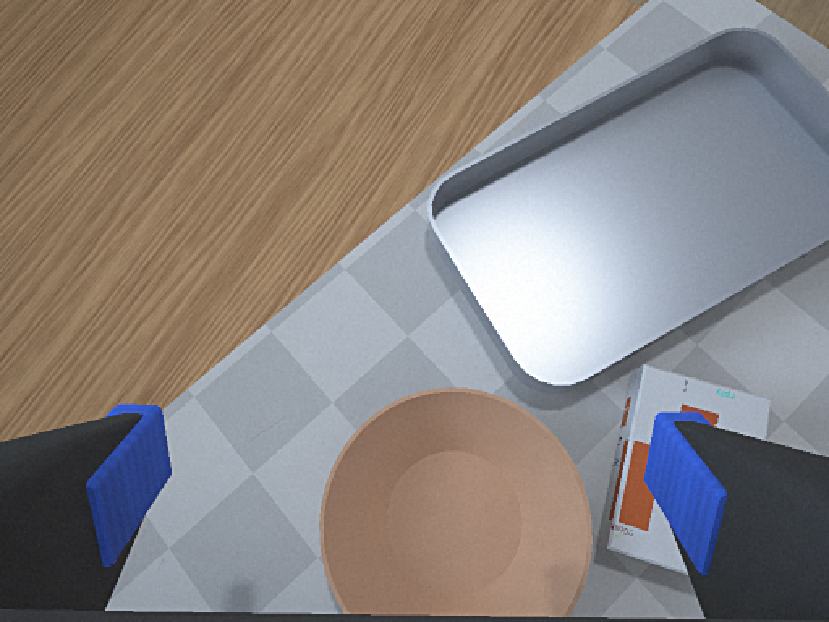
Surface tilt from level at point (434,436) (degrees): 42 degrees
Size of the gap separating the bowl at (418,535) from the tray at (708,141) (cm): 1.3 cm
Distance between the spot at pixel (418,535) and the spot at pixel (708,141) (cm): 19.6 cm
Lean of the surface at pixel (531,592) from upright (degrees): 47 degrees
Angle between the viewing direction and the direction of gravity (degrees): 18 degrees
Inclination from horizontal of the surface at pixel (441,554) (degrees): 0 degrees
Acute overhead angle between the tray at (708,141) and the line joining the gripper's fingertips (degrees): 29 degrees
